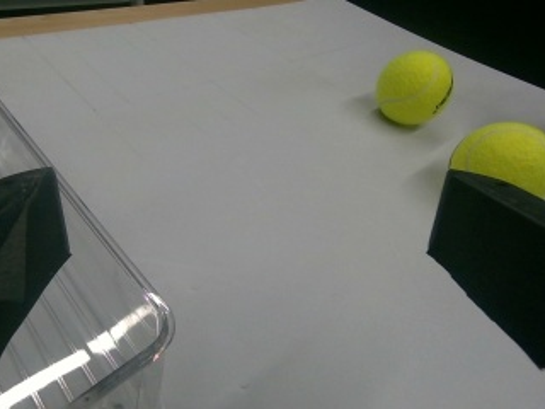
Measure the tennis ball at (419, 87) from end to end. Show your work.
True size ~ 6.3 cm
Endpoints: (377, 87), (452, 87)
Size in the image = 452 - 377 = 75 px
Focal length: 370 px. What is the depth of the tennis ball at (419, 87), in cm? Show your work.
Depth = focal length * true size / size in the image = 370 * 6.3 / 75 = 31.1 cm
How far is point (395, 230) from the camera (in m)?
0.26
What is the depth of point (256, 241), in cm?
22.7
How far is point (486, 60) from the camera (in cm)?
66.3
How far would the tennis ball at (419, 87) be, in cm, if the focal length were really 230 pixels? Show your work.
Depth = focal length * true size / size in the image = 230 * 6.3 / 75 = 19.3 cm
